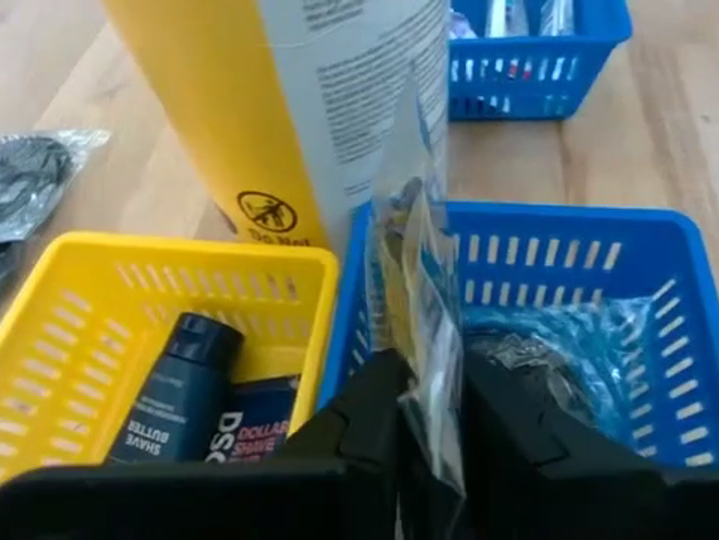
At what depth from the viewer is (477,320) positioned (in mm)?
195

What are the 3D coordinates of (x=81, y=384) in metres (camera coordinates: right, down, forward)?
(-0.109, 0.045, 0.191)

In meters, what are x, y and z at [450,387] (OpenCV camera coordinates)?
(0.016, 0.020, 0.084)

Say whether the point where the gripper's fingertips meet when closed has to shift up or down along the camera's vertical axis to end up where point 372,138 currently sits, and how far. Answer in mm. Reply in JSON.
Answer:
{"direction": "up", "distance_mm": 62}

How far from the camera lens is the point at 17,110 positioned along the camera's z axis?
1.103ft

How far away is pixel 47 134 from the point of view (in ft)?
1.041

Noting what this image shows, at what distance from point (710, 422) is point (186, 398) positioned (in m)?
0.166

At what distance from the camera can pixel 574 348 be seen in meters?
0.176

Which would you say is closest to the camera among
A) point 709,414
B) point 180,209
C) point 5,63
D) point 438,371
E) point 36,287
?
point 438,371

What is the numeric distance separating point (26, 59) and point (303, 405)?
38.5 centimetres

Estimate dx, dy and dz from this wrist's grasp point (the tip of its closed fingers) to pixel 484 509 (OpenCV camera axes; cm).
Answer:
(0.7, 1.9, -3.1)

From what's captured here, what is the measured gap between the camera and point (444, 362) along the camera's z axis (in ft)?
0.280

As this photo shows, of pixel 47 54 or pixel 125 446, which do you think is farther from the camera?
pixel 47 54

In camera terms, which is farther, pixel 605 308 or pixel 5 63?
pixel 5 63

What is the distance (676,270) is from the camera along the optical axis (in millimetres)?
154

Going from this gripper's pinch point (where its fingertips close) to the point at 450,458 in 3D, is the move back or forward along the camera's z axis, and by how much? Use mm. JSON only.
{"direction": "back", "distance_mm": 31}

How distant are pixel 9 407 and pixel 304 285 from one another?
107mm

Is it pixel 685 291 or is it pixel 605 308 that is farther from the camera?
pixel 605 308

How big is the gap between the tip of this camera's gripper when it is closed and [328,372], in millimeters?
43

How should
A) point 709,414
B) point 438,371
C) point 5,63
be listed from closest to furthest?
point 438,371 → point 709,414 → point 5,63

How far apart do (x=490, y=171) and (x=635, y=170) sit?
0.072m

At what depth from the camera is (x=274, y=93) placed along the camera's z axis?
0.132 m

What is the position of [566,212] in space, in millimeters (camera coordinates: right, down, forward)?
(71, -20, 163)

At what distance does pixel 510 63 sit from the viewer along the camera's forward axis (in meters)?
0.230

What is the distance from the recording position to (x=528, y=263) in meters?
0.181

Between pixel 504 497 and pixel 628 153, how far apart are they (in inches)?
9.16

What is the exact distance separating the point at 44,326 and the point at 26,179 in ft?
0.449
